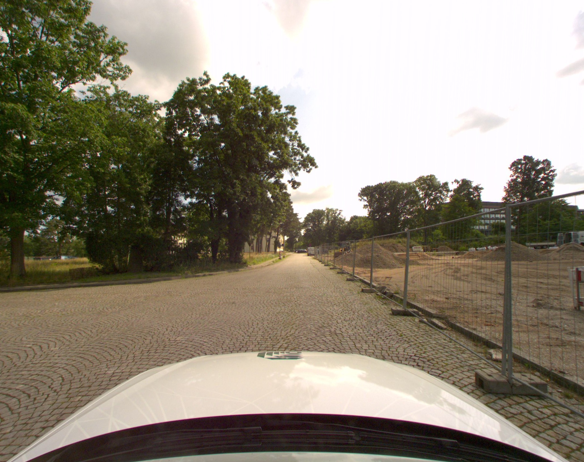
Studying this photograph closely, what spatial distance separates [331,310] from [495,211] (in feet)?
14.6

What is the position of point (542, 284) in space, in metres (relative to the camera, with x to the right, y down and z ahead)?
(10.58, 2.27, 12.11)

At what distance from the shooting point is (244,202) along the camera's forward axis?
24.2 m

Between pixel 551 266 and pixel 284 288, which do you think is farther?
pixel 551 266

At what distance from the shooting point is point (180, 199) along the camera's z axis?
23342mm

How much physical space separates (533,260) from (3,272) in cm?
4262

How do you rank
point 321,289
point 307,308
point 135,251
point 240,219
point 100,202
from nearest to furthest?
point 307,308 < point 321,289 < point 100,202 < point 135,251 < point 240,219

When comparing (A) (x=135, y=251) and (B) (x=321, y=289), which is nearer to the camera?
(B) (x=321, y=289)

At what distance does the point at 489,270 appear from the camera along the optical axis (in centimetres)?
1884

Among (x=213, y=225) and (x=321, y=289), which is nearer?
(x=321, y=289)

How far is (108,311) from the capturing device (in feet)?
23.9

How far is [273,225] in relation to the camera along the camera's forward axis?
28736mm

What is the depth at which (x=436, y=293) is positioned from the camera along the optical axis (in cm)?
1039

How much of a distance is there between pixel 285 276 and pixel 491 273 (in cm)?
1319

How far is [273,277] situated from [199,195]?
13409 millimetres

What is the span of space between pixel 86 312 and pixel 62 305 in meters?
1.98

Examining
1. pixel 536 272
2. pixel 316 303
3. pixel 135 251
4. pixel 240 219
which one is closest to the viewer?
pixel 316 303

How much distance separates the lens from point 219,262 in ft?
87.3

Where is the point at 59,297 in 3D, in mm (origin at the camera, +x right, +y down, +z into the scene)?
(-9611, 2693, 10411)

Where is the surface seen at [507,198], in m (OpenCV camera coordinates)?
(53.36, -7.78, 71.94)

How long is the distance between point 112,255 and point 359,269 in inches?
764

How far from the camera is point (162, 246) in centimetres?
2143

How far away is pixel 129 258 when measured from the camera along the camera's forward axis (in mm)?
21730
